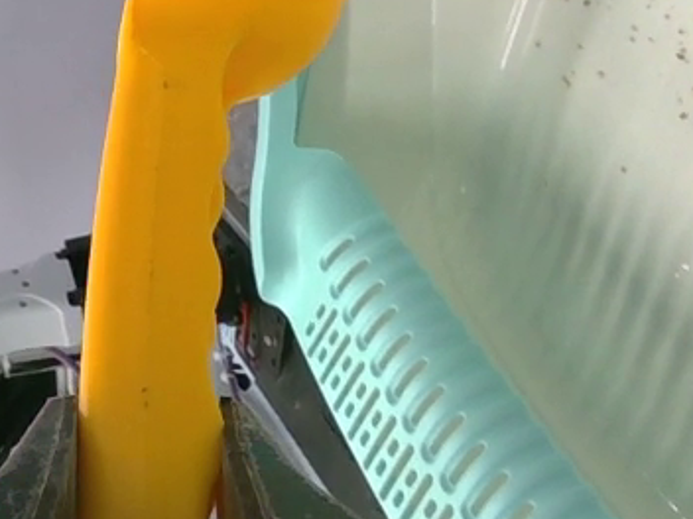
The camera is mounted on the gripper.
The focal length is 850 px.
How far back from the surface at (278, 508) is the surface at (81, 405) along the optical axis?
~4 cm

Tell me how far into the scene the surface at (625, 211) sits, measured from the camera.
~36 cm

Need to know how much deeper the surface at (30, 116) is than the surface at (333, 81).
~51 cm

